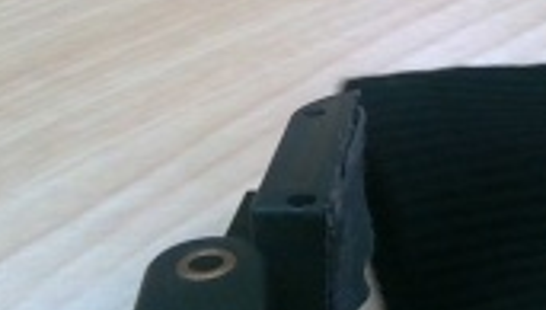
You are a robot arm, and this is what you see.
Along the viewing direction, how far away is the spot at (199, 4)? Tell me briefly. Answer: The camera is separated from the spot at (199, 4) by 7.5 inches.
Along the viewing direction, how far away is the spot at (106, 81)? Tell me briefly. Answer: The camera is separated from the spot at (106, 81) by 7.0 inches.
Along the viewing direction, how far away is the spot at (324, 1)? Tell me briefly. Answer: The camera is separated from the spot at (324, 1) by 7.5 inches.
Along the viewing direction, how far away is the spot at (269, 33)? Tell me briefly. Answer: The camera is separated from the spot at (269, 33) by 7.3 inches.
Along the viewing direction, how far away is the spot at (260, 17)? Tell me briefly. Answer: The camera is separated from the spot at (260, 17) by 7.4 inches.
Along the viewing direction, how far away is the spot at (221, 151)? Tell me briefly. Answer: The camera is separated from the spot at (221, 151) by 6.5 inches.
